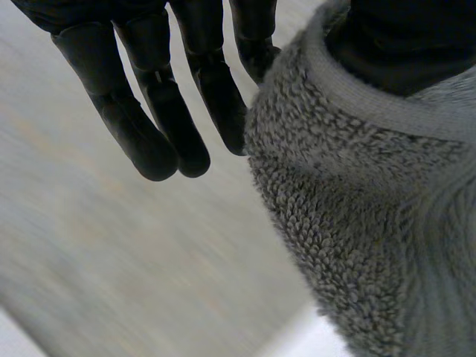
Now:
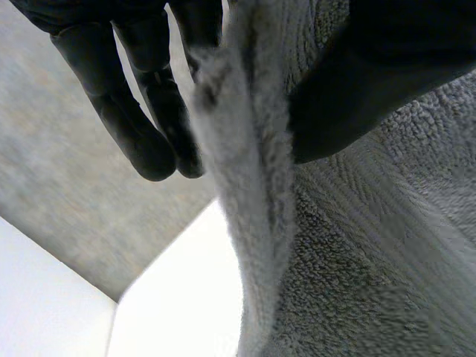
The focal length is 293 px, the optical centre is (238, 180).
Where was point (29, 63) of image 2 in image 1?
[100, 171]
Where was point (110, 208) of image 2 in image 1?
[169, 342]
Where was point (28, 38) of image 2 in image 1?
[103, 145]
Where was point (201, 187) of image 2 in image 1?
[280, 317]
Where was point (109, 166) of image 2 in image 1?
[173, 290]
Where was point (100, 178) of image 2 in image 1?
[161, 303]
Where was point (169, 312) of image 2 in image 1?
out of view
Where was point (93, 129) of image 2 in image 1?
[159, 244]
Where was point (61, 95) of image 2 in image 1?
[128, 205]
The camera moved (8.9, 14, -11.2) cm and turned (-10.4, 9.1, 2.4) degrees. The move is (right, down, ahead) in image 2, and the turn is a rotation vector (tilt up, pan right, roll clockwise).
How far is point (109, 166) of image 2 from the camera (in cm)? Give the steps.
In image 1: (173, 290)
Lens distortion: small
Corrected for the turn = (173, 290) rotated by (10.4, -9.1, -2.4) degrees = (130, 240)
Disparity in y = 240 - 166 = 74 px
Pixels from centre = 240 - 180 = 60 px
Depth = (focal length * move down - pixels from centre * move ahead) / disparity = (293 * 14 - 60 * (-11.2)) / 74 = (4102 - (-672)) / 74 = 4774 / 74 = 64.5 cm
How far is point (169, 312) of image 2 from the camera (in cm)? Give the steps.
In image 1: out of view, so can't triangulate
Depth by eye ≈ 48.0 cm
